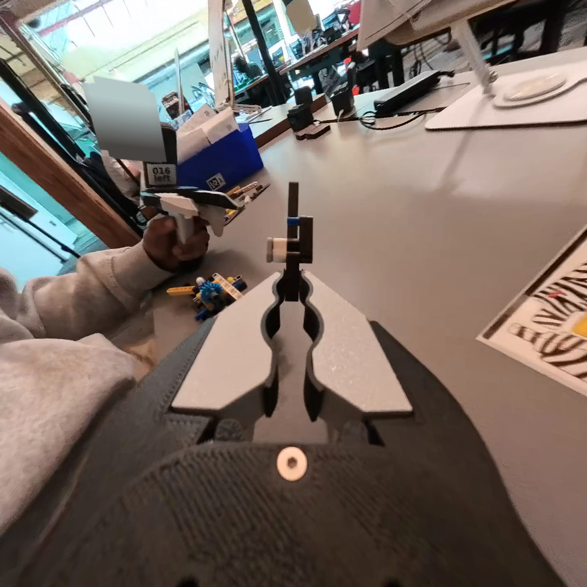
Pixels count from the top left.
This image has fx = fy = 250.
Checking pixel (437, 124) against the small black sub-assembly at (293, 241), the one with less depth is the small black sub-assembly at (293, 241).
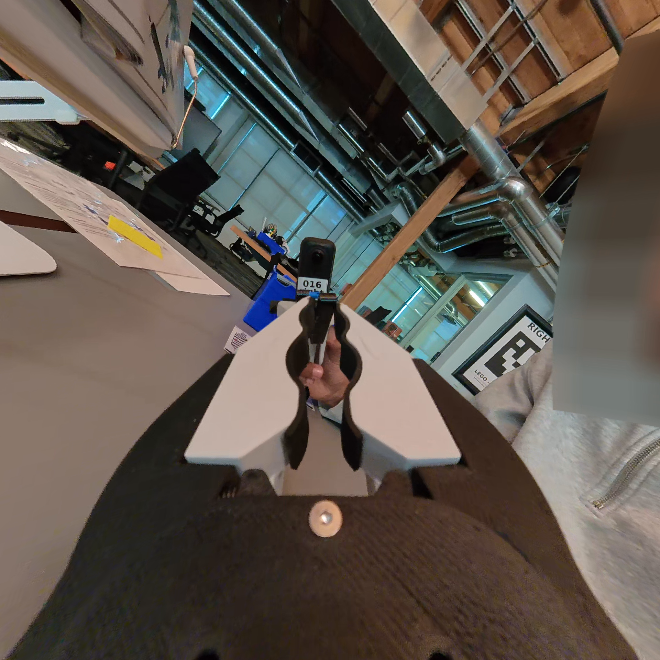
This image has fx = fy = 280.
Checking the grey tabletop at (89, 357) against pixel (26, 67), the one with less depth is pixel (26, 67).
